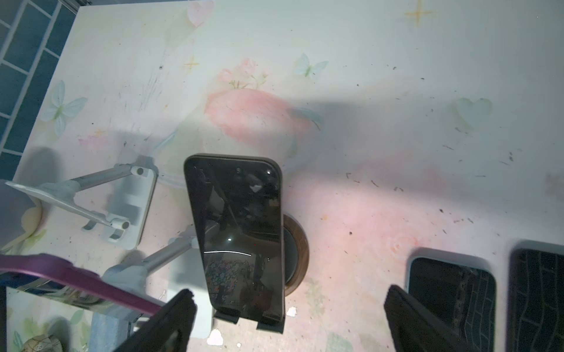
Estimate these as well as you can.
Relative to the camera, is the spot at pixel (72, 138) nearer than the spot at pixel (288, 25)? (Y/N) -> N.
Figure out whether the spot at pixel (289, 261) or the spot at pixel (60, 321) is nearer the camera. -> The spot at pixel (289, 261).
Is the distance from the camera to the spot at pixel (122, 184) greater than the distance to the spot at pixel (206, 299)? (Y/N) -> Y.
